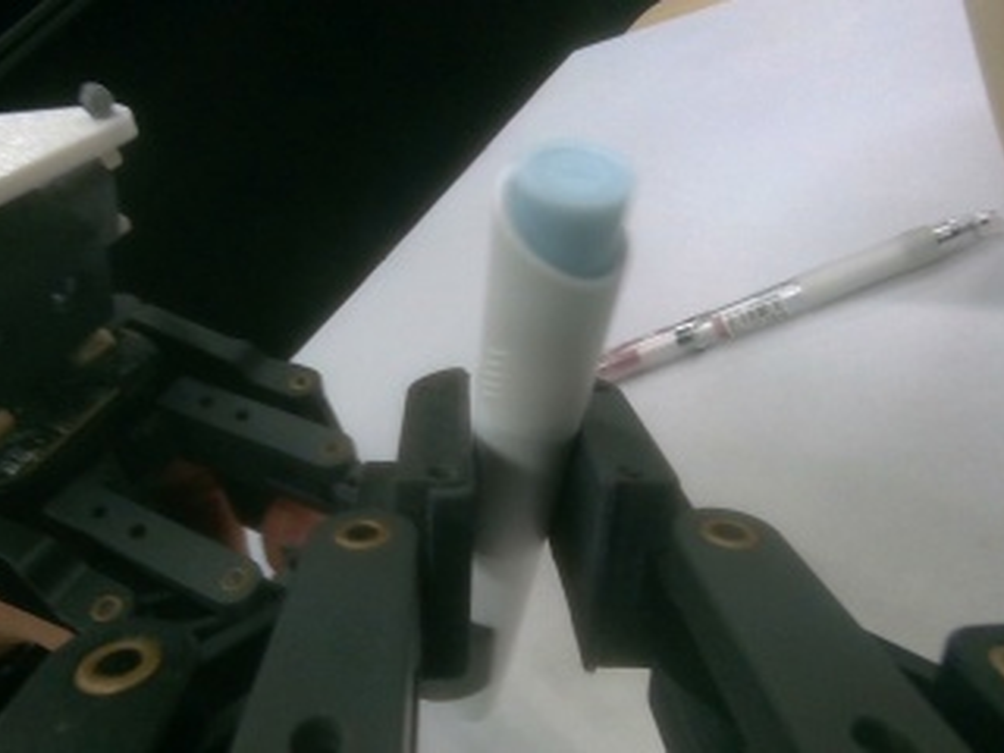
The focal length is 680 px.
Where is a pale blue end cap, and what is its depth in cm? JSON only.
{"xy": [572, 183], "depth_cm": 6.3}
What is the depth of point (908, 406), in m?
0.182
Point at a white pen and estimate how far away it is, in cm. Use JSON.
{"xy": [927, 243], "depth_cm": 20.6}
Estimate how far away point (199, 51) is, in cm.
108.8
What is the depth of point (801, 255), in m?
0.246
